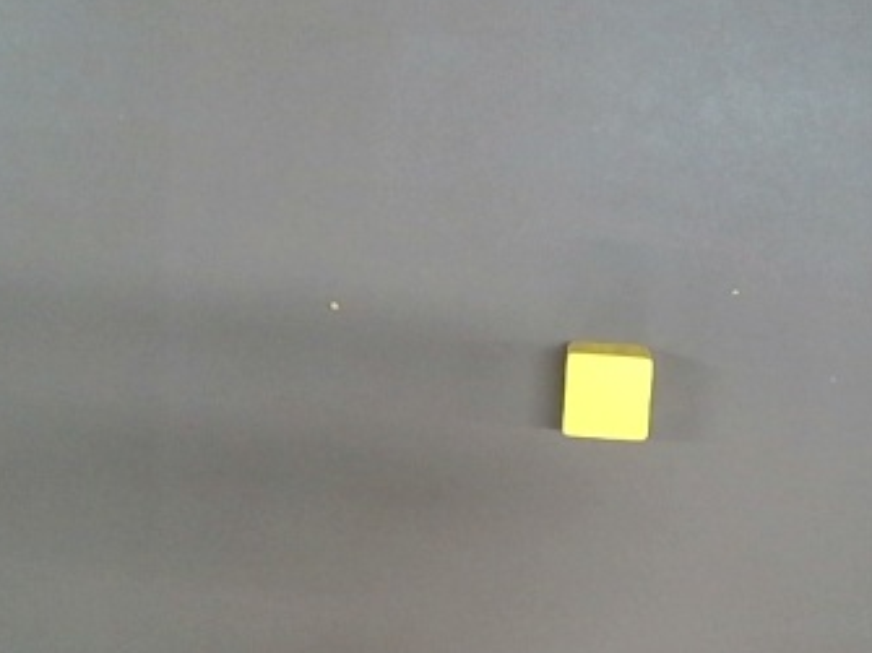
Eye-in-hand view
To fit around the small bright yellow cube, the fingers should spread 4.8 centimeters.
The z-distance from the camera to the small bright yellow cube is 57.5 centimeters.
